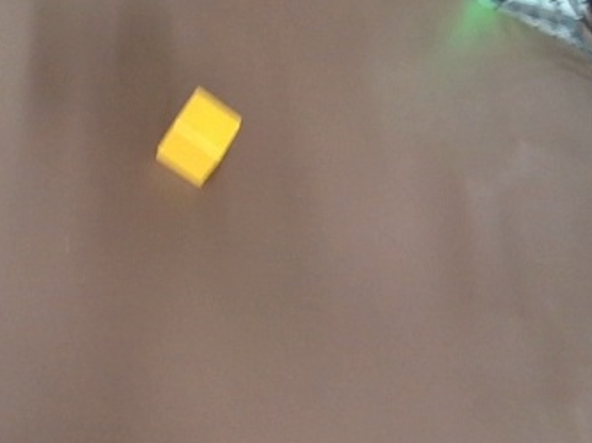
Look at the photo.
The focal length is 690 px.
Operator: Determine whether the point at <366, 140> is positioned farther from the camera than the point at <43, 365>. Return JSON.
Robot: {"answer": true}
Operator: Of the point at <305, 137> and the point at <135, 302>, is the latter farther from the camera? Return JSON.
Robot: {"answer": false}
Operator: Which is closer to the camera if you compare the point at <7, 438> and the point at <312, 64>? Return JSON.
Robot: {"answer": "point at <7, 438>"}
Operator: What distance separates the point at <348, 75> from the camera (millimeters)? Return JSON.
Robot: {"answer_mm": 824}
